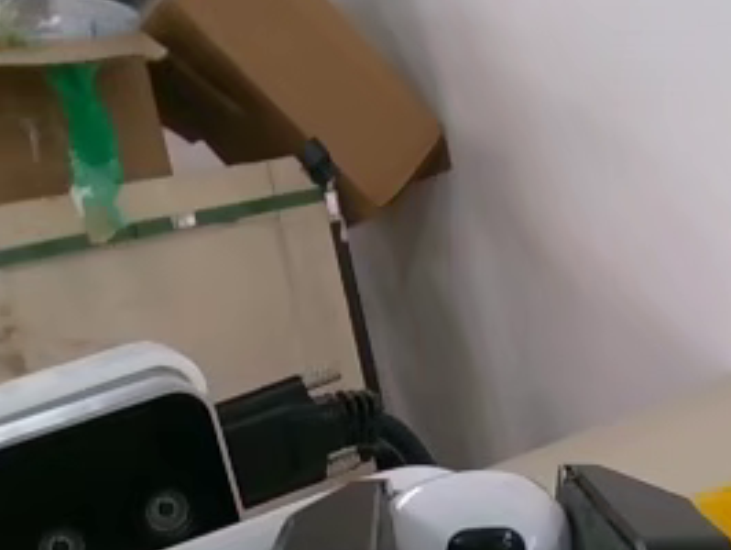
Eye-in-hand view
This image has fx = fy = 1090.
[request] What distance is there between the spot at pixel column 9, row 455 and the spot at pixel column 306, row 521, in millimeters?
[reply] 111 mm
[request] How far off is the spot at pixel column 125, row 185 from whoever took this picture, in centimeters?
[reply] 107.7 cm
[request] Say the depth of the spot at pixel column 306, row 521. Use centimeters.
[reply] 8.4 cm
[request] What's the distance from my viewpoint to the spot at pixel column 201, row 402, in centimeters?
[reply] 19.4 cm
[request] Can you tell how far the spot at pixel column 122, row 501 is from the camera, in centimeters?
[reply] 18.5 cm
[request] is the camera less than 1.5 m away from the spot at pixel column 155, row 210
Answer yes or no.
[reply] yes
